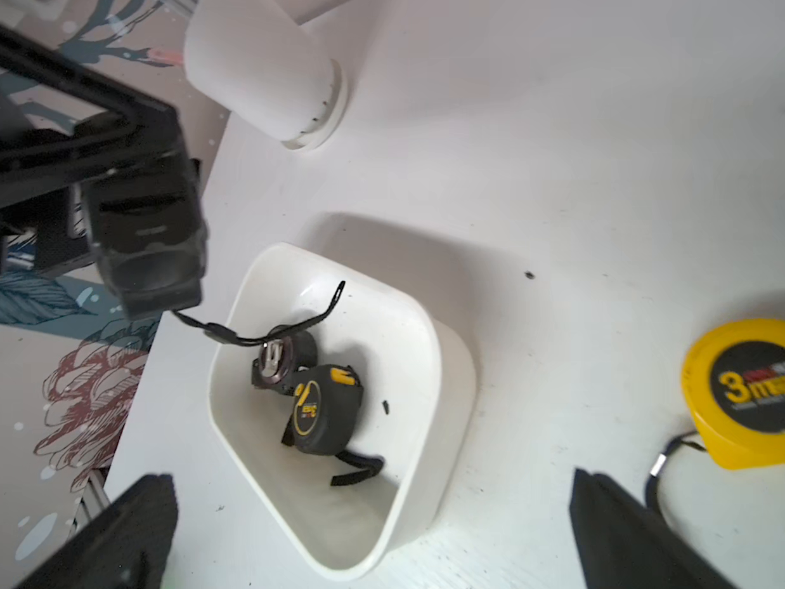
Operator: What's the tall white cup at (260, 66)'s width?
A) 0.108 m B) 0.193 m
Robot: A) 0.108 m
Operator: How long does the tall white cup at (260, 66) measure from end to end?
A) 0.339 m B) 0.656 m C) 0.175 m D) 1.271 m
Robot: C) 0.175 m
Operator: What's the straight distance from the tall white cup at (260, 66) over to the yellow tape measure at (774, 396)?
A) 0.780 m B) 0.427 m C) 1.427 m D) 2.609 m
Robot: B) 0.427 m
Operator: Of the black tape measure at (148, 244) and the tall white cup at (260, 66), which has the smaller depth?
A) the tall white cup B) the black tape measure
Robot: B) the black tape measure
